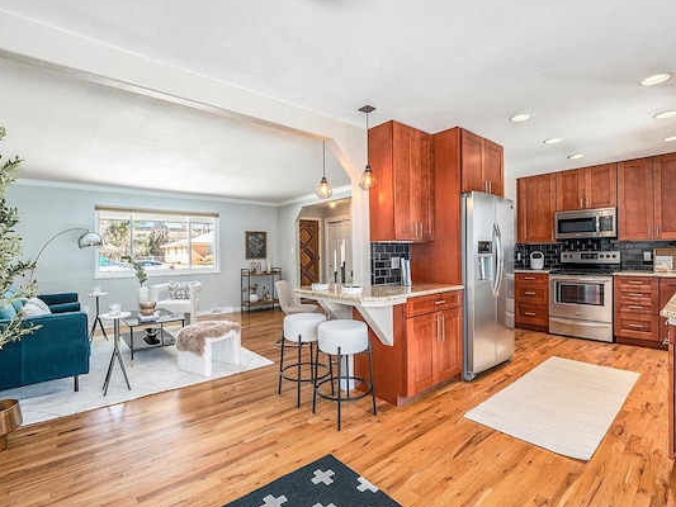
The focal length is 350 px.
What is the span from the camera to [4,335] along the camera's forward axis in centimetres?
235

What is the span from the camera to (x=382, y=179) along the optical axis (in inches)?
130

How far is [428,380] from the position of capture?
2984mm

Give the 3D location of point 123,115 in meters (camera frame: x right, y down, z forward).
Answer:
(-1.89, -1.21, 3.21)

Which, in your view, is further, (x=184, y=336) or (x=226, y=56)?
(x=184, y=336)

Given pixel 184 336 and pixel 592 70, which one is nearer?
pixel 592 70

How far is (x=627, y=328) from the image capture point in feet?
14.4

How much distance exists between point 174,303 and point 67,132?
9.16 ft

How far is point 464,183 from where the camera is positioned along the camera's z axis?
11.3 ft

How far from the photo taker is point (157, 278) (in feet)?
22.6

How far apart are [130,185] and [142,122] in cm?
340

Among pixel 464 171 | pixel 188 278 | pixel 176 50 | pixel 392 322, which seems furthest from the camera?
pixel 188 278

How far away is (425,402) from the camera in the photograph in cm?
289

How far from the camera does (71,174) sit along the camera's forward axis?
5343 mm

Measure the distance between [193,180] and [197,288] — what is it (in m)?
1.74

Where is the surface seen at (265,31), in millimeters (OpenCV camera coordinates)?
(-393, -1223, 1965)

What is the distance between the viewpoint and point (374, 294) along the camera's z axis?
9.10 feet

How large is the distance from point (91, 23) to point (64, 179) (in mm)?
4795

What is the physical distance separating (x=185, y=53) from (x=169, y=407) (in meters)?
2.64

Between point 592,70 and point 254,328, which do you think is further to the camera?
point 254,328

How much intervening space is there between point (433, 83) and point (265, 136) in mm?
1882

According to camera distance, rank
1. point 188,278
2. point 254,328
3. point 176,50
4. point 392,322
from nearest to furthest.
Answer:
point 176,50, point 392,322, point 254,328, point 188,278

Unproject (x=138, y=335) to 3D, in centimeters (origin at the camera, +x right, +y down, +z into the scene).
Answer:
(-272, 112, 494)
